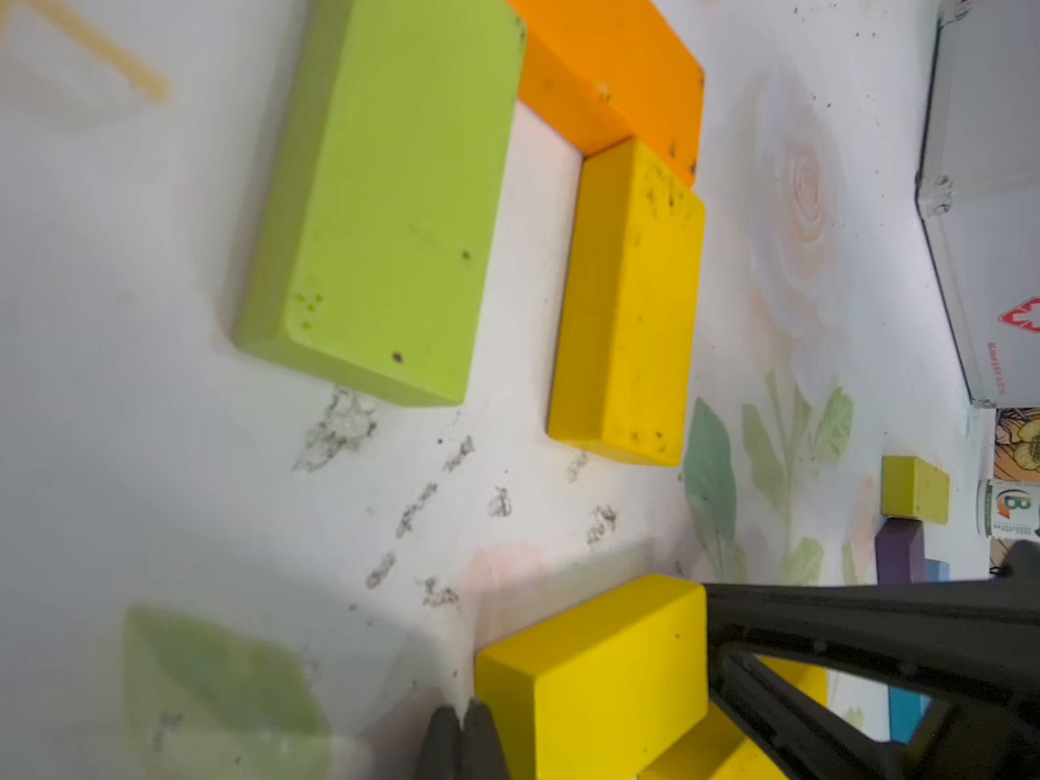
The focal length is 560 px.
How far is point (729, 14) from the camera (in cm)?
17.0
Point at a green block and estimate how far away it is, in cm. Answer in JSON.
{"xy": [365, 288], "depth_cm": 7.2}
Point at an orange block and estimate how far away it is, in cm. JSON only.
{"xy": [613, 79], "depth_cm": 10.6}
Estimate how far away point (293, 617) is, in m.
0.079
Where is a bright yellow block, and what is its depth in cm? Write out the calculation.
Position in the image: (915, 488)
Edge pixels: (914, 518), (917, 458)
Apparent size = √((917 - 914)² + (518 - 458)²) = 60 px
Actual size ≈ 2.8 cm
Depth = focal length · actual size / apparent size = 560 · 2.8 / 60 = 26.1 cm
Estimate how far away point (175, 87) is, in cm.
6.9
